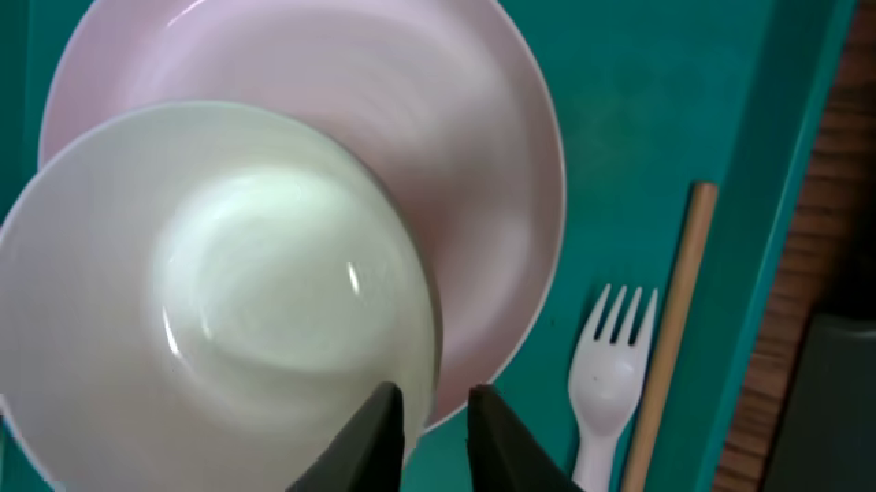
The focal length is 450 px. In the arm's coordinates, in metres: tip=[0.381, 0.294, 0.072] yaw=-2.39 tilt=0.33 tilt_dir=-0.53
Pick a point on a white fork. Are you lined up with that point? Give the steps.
White fork: at (609, 362)
Going straight down, the gripper lands at: (453, 319)
Gap right in the image: about 0.056 m
Gap up in the image: about -0.014 m
Image right, in the arm's axes = (cos(yaw), sin(yaw)) = (cos(-2.39), sin(-2.39)) = (-0.731, -0.683)
Image up, in the arm's axes = (-sin(yaw), cos(yaw)) = (0.683, -0.731)
Move = gap right * image right + gap up * image up = 0.056 * (-0.731, -0.683) + (-0.014) * (0.683, -0.731) = (-0.050, -0.028) m
New position = tip + move = (0.381, 0.294) + (-0.050, -0.028) = (0.331, 0.266) m
Length of the move = sqrt((-0.050)^2 + (-0.028)^2) = 0.057 m
Lined up (within 0.02 m)? 0.057 >= 0.02, so no
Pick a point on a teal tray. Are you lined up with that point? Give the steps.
Teal tray: at (689, 79)
Going straight down, the gripper lands at: (453, 319)
Gap right in the image: about 0.079 m
Gap up in the image: about 0.084 m
Image right, in the arm's axes = (cos(yaw), sin(yaw)) = (cos(-2.39), sin(-2.39)) = (-0.731, -0.683)
Image up, in the arm's axes = (-sin(yaw), cos(yaw)) = (0.683, -0.731)
Move = gap right * image right + gap up * image up = 0.079 * (-0.731, -0.683) + 0.084 * (0.683, -0.731) = (0.000, -0.115) m
New position = tip + move = (0.381, 0.294) + (0.000, -0.115) = (0.381, 0.179) m
Length of the move = sqrt(0.000^2 + (-0.115)^2) = 0.115 m
Lined up (within 0.02 m)? 0.115 >= 0.02, so no
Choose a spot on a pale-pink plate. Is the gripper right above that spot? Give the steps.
Pale-pink plate: at (405, 74)
Going straight down, the gripper lands at: (453, 319)
Gap right in the image: about -0.017 m
Gap up in the image: about 0.087 m
Image right, in the arm's axes = (cos(yaw), sin(yaw)) = (cos(-2.39), sin(-2.39)) = (-0.731, -0.683)
Image up, in the arm's axes = (-sin(yaw), cos(yaw)) = (0.683, -0.731)
Move = gap right * image right + gap up * image up = -0.017 * (-0.731, -0.683) + 0.087 * (0.683, -0.731) = (0.072, -0.052) m
New position = tip + move = (0.381, 0.294) + (0.072, -0.052) = (0.453, 0.242) m
Length of the move = sqrt(0.072^2 + (-0.052)^2) = 0.089 m
Lined up (within 0.02 m)? 0.089 >= 0.02, so no
